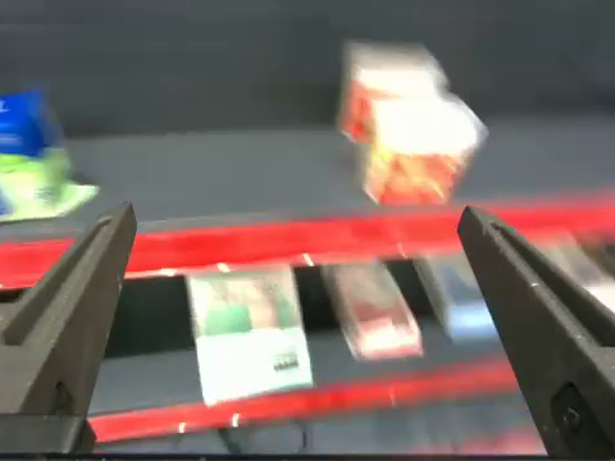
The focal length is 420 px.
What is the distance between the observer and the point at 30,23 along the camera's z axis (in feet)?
1.49

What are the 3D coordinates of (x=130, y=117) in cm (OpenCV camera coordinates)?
(-19.4, -12.4, 44.8)

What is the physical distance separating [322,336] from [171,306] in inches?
10.64

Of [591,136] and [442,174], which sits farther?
[591,136]

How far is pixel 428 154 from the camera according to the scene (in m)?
0.35

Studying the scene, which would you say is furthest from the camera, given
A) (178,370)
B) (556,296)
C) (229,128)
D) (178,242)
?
(178,370)

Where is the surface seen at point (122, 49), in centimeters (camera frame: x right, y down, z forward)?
(-22.6, -22.2, 50.0)

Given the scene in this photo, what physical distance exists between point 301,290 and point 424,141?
0.49m

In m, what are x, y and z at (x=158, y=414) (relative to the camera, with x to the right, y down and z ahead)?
(-0.218, 0.269, 0.597)

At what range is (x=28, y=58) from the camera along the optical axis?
1.568ft

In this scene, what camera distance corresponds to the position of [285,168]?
0.42 m

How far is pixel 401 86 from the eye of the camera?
1.364 ft

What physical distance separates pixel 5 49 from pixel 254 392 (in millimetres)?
557

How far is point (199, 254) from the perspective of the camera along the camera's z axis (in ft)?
1.17

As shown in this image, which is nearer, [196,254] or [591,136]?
[196,254]

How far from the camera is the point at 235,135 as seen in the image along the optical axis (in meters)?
0.45

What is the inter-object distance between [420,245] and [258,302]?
329 millimetres

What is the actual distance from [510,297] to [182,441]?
0.95m

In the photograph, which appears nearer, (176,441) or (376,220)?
(376,220)

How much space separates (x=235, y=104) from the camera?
0.49m

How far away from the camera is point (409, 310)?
30.31 inches

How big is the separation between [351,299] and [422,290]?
0.16 meters

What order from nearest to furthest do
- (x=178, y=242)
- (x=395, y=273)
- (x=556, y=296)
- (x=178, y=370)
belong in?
1. (x=556, y=296)
2. (x=178, y=242)
3. (x=178, y=370)
4. (x=395, y=273)
